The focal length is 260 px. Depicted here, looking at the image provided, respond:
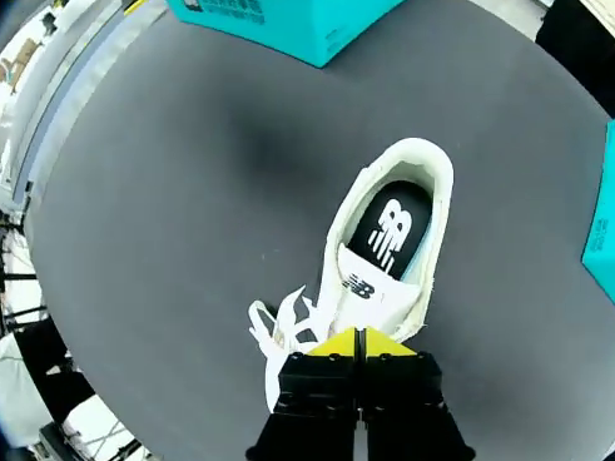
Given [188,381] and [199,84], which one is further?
[199,84]

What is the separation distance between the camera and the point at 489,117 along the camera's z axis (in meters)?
0.246

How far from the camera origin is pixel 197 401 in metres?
0.269

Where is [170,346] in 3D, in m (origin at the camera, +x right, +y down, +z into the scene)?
(-0.181, 0.142, 0.281)

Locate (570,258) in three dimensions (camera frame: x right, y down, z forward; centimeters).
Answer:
(33.2, 3.8, 20.9)

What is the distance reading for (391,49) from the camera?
0.901 ft

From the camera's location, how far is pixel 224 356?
26.8 cm

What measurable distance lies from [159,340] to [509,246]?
0.442m

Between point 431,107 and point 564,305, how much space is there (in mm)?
311

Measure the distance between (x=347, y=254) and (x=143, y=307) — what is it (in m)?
0.296

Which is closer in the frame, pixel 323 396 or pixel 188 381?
pixel 323 396

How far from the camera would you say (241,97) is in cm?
29.8

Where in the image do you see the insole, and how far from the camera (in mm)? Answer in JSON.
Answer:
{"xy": [393, 229], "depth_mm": 220}

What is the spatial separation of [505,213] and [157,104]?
49.8cm

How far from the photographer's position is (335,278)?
15.7 centimetres

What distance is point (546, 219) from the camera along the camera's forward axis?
22.2 centimetres

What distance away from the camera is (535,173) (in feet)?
0.752

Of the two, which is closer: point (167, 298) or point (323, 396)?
point (323, 396)
